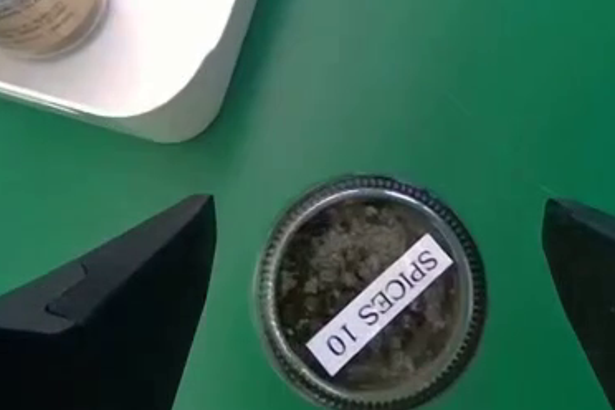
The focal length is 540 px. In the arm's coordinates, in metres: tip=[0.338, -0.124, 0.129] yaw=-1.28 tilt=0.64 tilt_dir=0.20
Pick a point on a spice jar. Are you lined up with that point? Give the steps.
Spice jar: at (372, 296)
Where the gripper would land if lowered vertically: (352, 232)
Gap right in the picture ≈ 0.005 m
Gap up in the picture ≈ -0.015 m
Picture right, in the arm's axes = (cos(yaw), sin(yaw)) = (cos(-1.28), sin(-1.28)) = (0.287, -0.958)
Picture up, in the arm's axes = (-sin(yaw), cos(yaw)) = (0.958, 0.287)
Move = gap right × picture right + gap up × picture up = 0.005 × (0.287, -0.958) + (-0.015) × (0.958, 0.287) = (-0.013, -0.009) m
New position = tip + move = (0.338, -0.124) + (-0.013, -0.009) = (0.325, -0.133) m
Distance to move = √((-0.013)² + (-0.009)²) = 0.016 m
Lined up (within 0.02 m)? 0.016 < 0.02, so yes
